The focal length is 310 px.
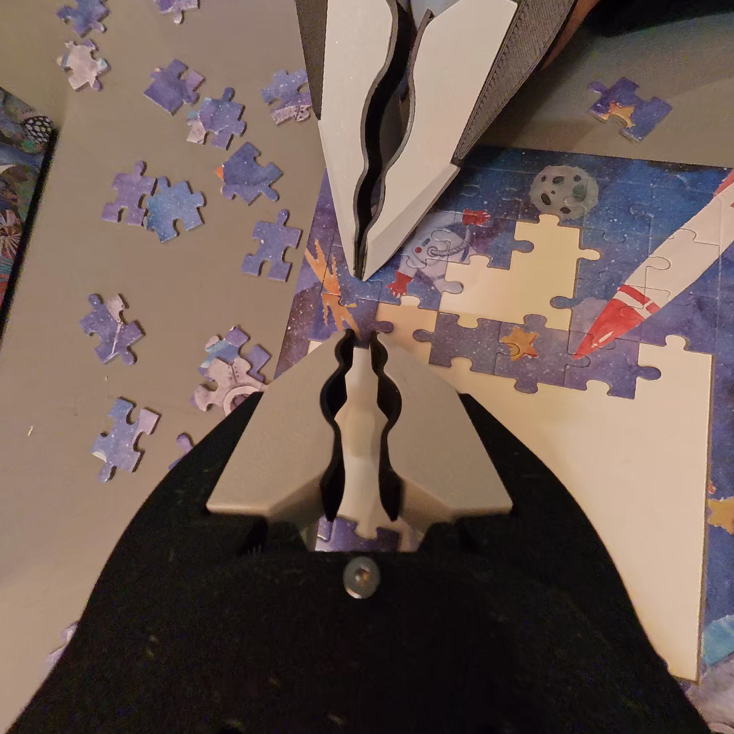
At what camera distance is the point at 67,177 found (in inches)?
7.61

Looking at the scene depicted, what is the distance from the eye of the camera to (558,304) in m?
0.15

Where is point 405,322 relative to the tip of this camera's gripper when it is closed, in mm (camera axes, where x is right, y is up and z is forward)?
(20, 8, 6)

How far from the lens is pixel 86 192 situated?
19.0 cm

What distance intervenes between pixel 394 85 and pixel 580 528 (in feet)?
0.50

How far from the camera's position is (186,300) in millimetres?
173

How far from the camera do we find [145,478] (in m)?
0.16

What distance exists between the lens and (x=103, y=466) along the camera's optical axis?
160mm

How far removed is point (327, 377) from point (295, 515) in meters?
0.05

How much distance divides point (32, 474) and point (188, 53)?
0.891 ft

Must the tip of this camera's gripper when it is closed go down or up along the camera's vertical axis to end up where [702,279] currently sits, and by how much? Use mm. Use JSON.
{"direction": "up", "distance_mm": 27}

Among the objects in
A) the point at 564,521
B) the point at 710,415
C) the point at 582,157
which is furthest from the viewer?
the point at 582,157

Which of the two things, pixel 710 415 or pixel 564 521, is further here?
pixel 710 415

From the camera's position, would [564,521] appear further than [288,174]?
No

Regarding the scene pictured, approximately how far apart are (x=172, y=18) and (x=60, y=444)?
11.02 inches

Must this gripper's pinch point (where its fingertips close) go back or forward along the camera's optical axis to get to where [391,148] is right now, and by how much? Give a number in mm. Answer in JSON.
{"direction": "forward", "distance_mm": 20}

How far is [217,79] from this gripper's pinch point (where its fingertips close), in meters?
0.20

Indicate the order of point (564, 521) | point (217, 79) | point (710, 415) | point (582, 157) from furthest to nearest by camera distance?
point (217, 79)
point (582, 157)
point (710, 415)
point (564, 521)

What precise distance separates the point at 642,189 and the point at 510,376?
11.9cm

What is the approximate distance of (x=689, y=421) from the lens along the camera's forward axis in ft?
0.45

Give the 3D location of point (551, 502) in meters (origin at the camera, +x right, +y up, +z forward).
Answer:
(0.040, -0.029, 0.066)

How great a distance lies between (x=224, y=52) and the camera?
198 mm

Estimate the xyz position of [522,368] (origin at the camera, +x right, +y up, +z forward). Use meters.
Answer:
(0.075, -0.001, 0.149)

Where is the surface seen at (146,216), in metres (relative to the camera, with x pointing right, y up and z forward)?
(-0.131, 0.089, 0.183)

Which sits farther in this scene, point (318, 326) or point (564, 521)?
point (318, 326)

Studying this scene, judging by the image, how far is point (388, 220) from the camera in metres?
0.13

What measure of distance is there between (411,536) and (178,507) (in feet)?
0.36
